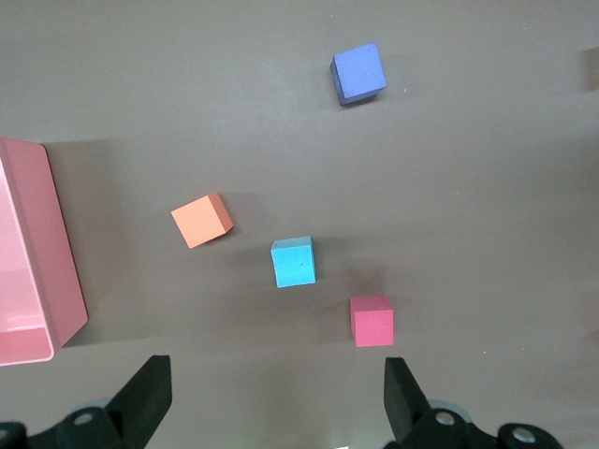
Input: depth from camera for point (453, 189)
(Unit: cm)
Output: 57.2 cm
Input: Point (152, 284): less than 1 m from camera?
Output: Yes
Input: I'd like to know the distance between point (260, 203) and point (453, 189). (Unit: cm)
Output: 30.6 cm
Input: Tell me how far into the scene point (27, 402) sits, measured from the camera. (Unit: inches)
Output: 25.5 in
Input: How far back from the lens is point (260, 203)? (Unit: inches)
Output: 22.7 in
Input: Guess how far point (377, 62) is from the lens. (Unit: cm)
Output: 48.0 cm
